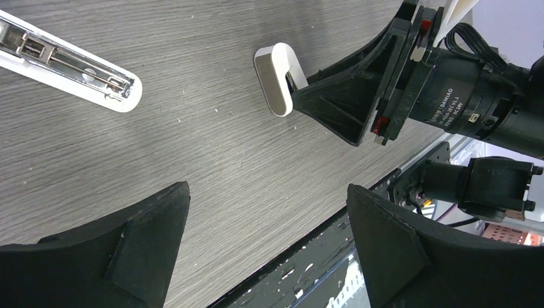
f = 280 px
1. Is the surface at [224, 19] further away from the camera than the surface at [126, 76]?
Yes.
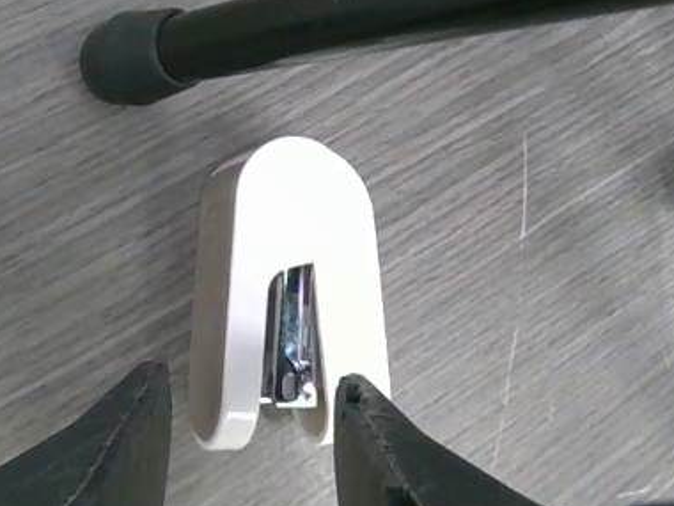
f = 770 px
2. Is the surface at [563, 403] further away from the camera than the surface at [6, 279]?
Yes.
